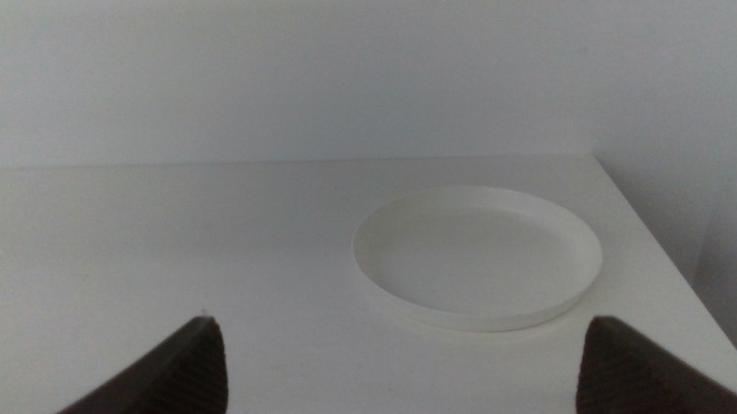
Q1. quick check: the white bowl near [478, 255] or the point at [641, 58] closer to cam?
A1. the white bowl near [478, 255]

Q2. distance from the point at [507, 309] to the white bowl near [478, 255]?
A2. 6.7 cm

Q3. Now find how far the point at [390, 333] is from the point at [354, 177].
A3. 24.9 cm

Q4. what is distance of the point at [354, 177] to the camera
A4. 60.9 cm

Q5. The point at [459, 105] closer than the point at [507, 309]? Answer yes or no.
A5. no

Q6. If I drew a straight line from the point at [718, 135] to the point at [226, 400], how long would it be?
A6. 65.4 cm

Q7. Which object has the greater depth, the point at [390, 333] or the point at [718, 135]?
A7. the point at [718, 135]

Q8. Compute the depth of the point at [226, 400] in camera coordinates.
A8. 11.9 cm

